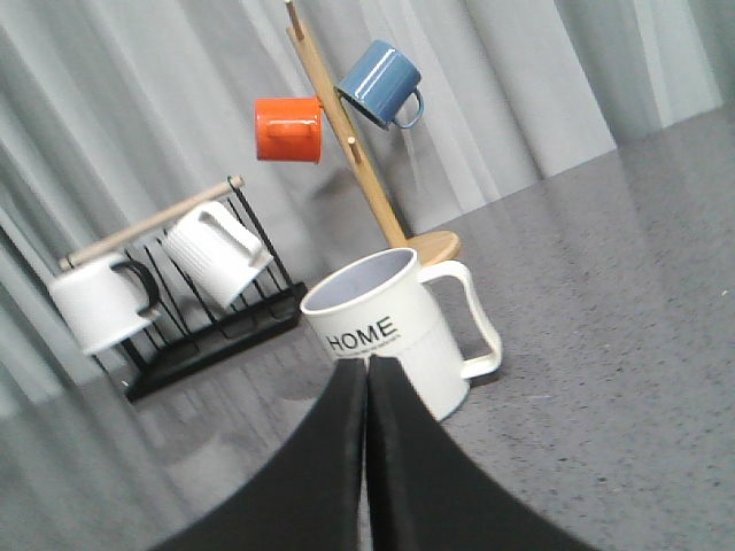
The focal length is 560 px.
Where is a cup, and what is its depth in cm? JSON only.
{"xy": [396, 327], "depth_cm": 33.3}
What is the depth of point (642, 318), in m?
0.36
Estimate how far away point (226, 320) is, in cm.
74.5
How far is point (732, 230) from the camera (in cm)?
41.1
